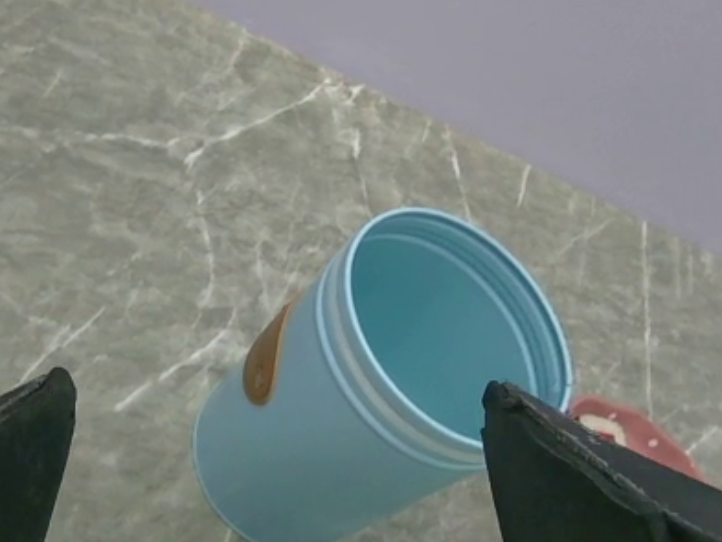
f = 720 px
Give me the depth of the point at x=640, y=243.

roughly 711 mm

Check which of the point at x=236, y=333 and the point at x=208, y=484 is farther from the camera.

the point at x=236, y=333

distance from camera to the point at x=304, y=81?

roughly 568 mm

Is it more than 500 mm from the camera to the point at x=70, y=462?

no

camera to the point at x=269, y=478 distance pls

roughly 300 mm

what is distance of the point at x=526, y=485 to the camera

roughly 122 mm

